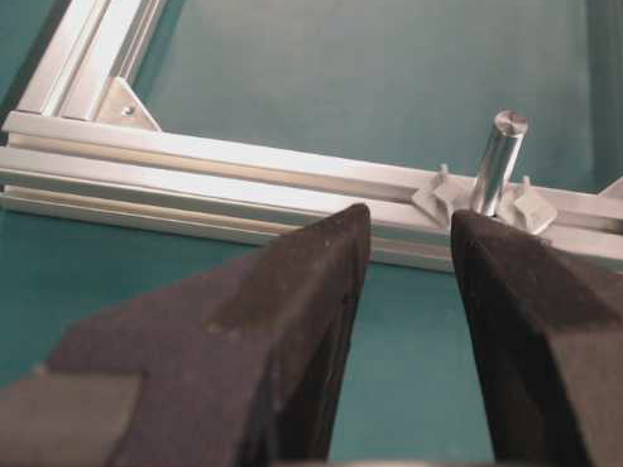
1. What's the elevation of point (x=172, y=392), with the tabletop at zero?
23.3 centimeters
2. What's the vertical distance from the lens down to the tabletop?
29.1 centimeters
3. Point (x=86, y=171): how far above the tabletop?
2.4 centimeters
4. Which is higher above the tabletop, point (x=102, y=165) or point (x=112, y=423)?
Point (x=112, y=423)
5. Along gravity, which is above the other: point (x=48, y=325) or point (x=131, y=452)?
Point (x=131, y=452)
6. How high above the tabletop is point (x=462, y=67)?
0.0 centimeters
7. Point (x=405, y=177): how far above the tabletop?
2.6 centimeters
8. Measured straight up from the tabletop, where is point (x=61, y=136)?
2.6 centimeters
